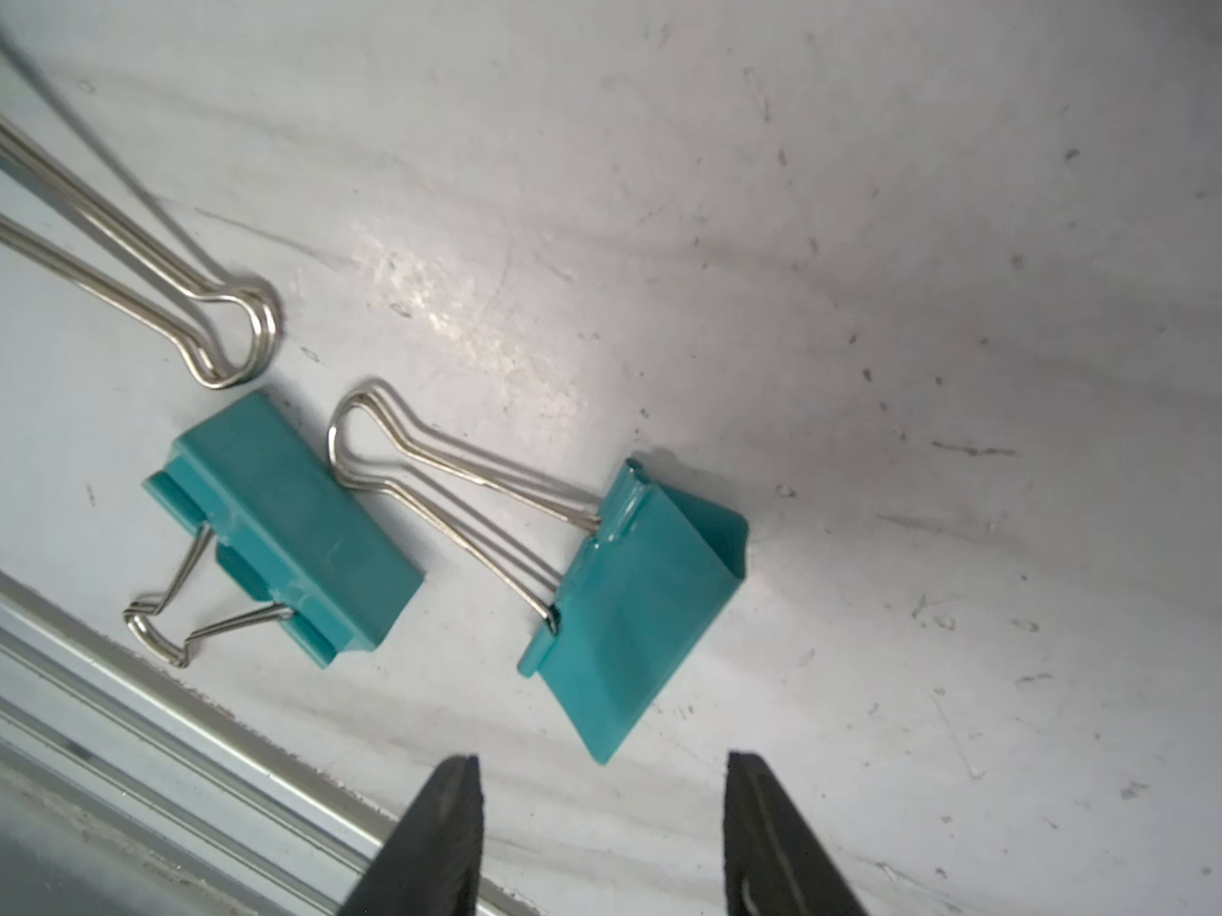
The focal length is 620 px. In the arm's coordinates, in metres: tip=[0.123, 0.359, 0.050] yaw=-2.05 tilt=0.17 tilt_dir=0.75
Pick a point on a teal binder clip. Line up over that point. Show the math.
Teal binder clip: pixel (658, 570)
Going straight down, the gripper lands at: (626, 687)
Gap right in the picture ≈ 0.004 m
Gap up in the picture ≈ 0.022 m
Picture right, in the arm's axes = (cos(yaw), sin(yaw)) = (cos(-2.05), sin(-2.05)) = (-0.461, -0.887)
Picture up, in the arm's axes = (-sin(yaw), cos(yaw)) = (0.887, -0.461)
Move = gap right × picture right + gap up × picture up = 0.004 × (-0.461, -0.887) + 0.022 × (0.887, -0.461) = (0.018, -0.014) m
Goal = tip + move = (0.123, 0.359) + (0.018, -0.014) = (0.141, 0.345) m
Length of the move = √(0.018² + (-0.014)²) = 0.023 m
Lined up already (within 0.02 m)? 0.023 ≥ 0.02, so no
